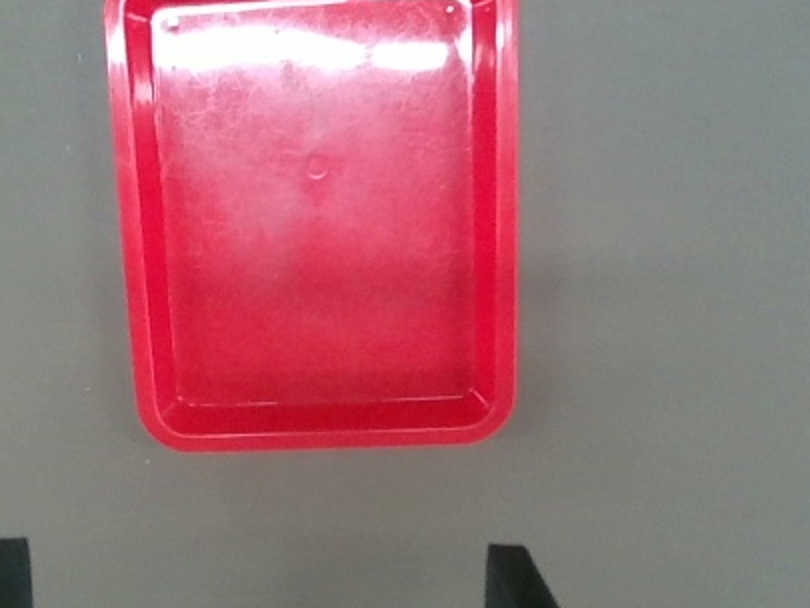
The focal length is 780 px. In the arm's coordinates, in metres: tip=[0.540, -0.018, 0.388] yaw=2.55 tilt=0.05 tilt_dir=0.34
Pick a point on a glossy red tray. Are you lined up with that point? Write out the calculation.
Glossy red tray: pixel (315, 101)
Where the gripper would land: (313, 276)
Offset right in the picture ≈ 0.002 m
Offset up in the picture ≈ 0.121 m
Picture right, in the arm's axes = (cos(yaw), sin(yaw)) = (cos(2.55), sin(2.55)) = (-0.830, 0.558)
Picture up, in the arm's axes = (-sin(yaw), cos(yaw)) = (-0.558, -0.830)
Move = offset right * picture right + offset up * picture up = 0.002 * (-0.830, 0.558) + 0.121 * (-0.558, -0.830) = (-0.069, -0.099) m
New position = tip + move = (0.540, -0.018) + (-0.069, -0.099) = (0.471, -0.117) m
Length of the move = sqrt((-0.069)^2 + (-0.099)^2) = 0.121 m
Lined up (within 0.02 m)? 0.121 >= 0.02, so no
